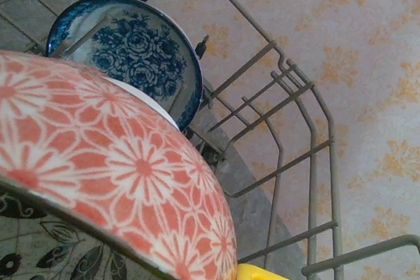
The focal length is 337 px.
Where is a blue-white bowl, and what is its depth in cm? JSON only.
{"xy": [131, 55], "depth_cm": 28.5}
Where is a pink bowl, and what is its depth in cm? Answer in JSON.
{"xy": [85, 149], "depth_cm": 5.4}
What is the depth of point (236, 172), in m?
0.437
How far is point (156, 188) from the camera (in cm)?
6.0
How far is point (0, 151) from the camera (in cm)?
4.6
